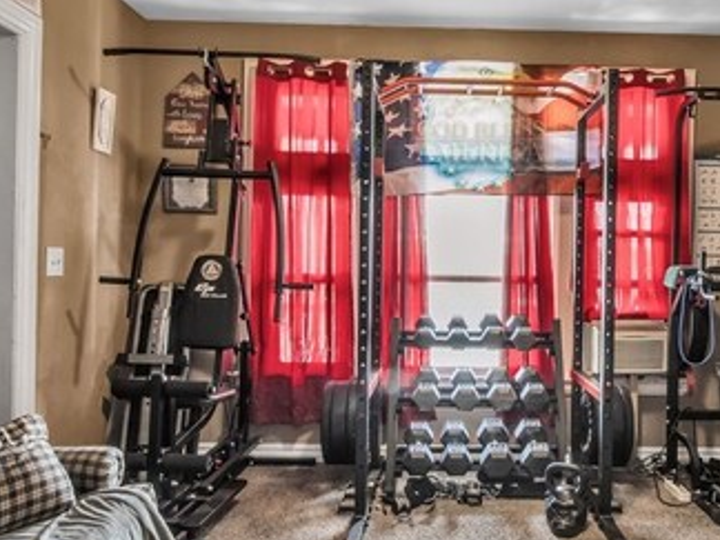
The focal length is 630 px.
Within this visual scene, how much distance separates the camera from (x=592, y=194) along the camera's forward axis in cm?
343

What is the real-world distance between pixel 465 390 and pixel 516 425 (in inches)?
18.2

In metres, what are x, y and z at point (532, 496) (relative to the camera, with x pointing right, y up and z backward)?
(0.93, -1.20, -3.18)

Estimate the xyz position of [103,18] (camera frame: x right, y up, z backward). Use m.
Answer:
(-1.36, 1.37, -3.76)

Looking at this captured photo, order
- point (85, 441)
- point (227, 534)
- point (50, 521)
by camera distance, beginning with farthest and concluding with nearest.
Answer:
point (85, 441)
point (227, 534)
point (50, 521)

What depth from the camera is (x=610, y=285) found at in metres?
2.80

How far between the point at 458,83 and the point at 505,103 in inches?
12.4

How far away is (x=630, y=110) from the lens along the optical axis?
3.70m

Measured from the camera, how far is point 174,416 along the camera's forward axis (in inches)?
138

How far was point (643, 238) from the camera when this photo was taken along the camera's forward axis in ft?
12.1

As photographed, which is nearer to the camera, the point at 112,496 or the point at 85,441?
the point at 112,496

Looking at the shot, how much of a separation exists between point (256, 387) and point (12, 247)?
155 centimetres

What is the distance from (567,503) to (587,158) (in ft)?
5.83

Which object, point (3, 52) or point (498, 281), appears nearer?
point (3, 52)

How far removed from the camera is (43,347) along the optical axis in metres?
3.23

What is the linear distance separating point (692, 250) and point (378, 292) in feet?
6.66

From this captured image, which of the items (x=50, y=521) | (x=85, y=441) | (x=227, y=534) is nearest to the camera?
(x=50, y=521)

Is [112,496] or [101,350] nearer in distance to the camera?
[112,496]

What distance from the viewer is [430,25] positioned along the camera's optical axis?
3.93m

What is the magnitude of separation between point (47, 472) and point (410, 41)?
121 inches

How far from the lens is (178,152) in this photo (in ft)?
13.8

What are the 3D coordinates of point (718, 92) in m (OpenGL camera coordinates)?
(2.03, 1.00, -3.29)

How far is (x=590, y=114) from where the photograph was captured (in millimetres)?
3197
